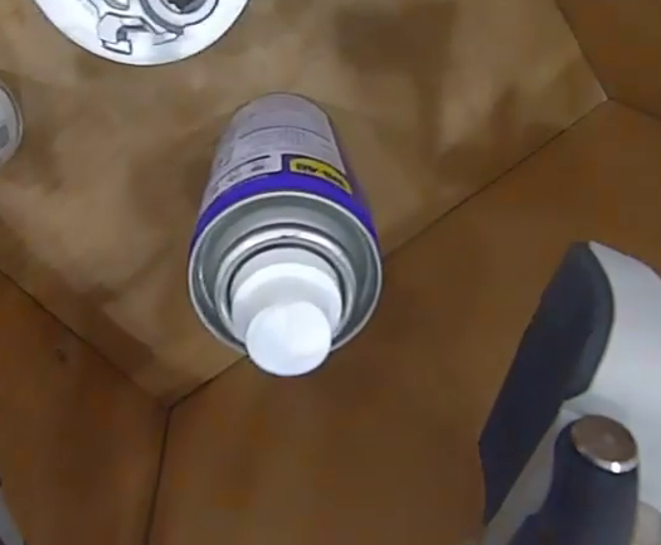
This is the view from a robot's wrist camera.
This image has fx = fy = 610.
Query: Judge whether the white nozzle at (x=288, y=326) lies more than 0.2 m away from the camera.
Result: no
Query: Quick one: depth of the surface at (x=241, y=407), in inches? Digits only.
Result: 9
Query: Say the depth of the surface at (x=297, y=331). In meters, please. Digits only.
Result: 0.12
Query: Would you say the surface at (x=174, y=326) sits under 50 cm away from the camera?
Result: yes
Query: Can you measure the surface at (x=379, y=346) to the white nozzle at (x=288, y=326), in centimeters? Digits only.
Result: 10
